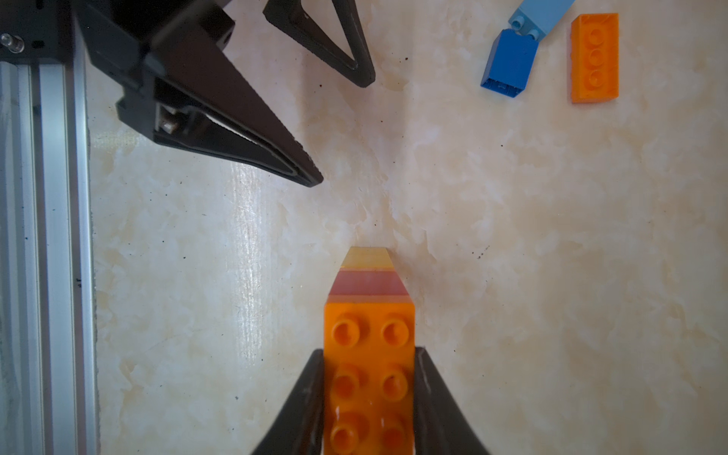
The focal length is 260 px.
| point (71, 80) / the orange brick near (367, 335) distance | 0.328 m |
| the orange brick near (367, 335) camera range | 0.076 m |
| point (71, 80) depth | 0.221 m |
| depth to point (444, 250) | 0.225 m |
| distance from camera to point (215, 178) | 0.224 m |
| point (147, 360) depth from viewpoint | 0.227 m |
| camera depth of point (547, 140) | 0.224 m |
